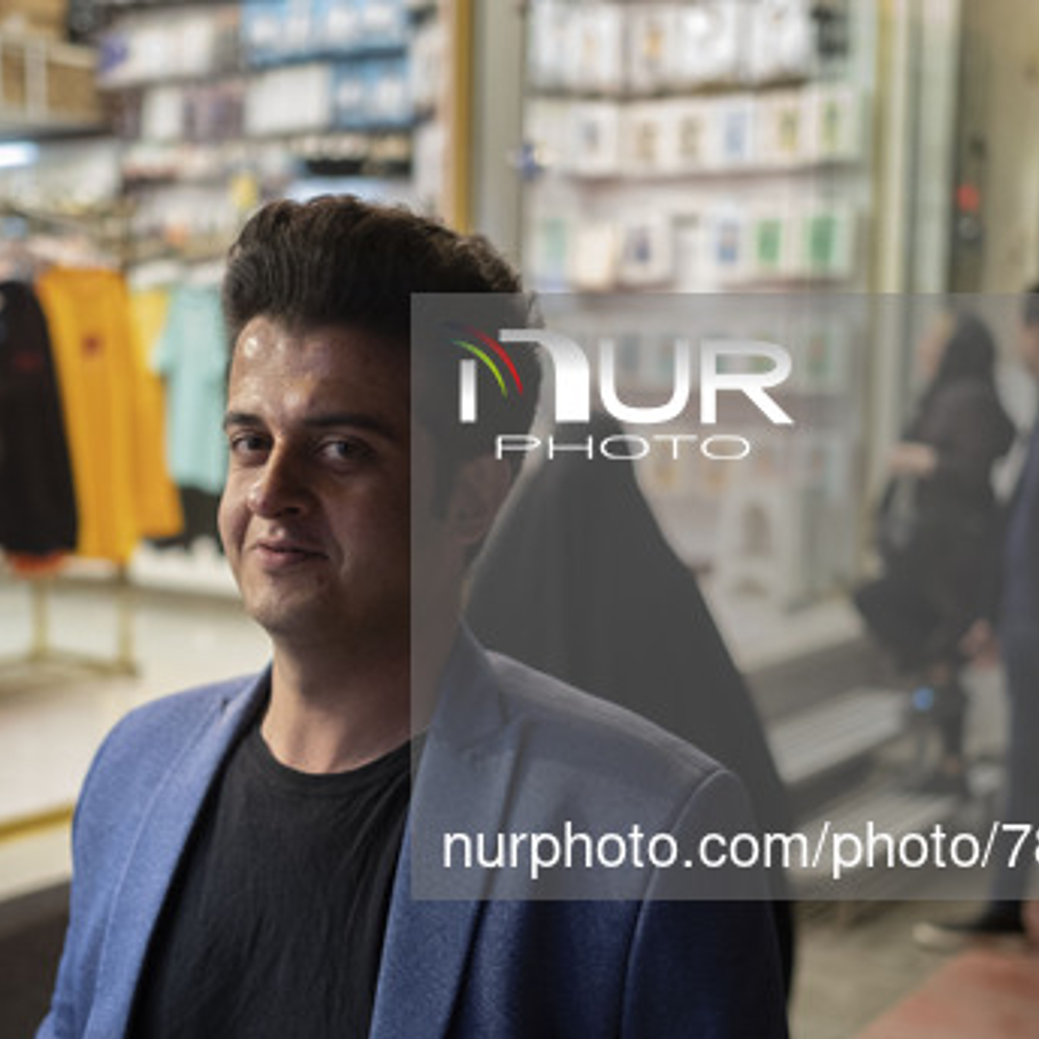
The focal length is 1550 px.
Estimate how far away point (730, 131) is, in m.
5.45
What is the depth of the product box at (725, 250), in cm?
535.5
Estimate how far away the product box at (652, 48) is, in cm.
537.9
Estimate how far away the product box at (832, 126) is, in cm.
568.8
